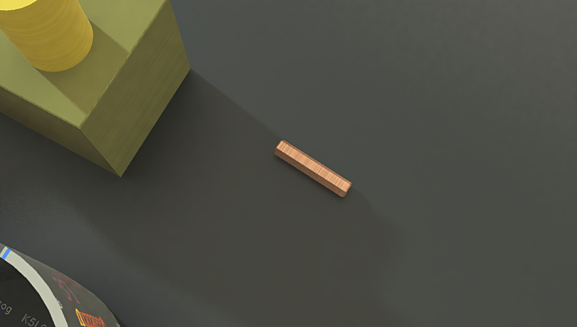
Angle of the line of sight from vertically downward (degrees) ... 17
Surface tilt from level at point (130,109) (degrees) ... 90
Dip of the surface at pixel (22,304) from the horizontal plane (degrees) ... 0
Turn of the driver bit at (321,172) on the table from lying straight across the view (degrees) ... 34
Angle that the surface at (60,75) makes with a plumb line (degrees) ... 90
